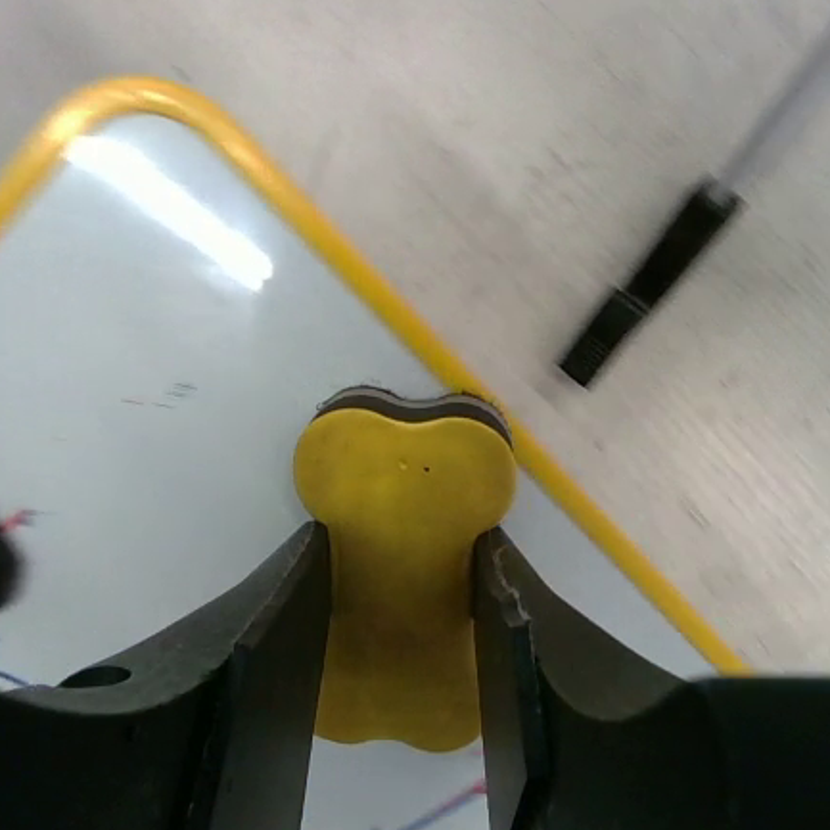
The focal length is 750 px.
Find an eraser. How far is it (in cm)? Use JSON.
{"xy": [403, 478], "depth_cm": 13.4}
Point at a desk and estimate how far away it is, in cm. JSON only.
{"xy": [819, 485], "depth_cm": 23.4}
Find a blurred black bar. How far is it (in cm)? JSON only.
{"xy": [646, 307], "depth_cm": 22.8}
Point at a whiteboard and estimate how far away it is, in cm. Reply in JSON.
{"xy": [148, 315], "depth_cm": 13.9}
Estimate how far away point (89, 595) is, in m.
0.163
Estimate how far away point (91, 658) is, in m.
0.170
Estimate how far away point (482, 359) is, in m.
0.258
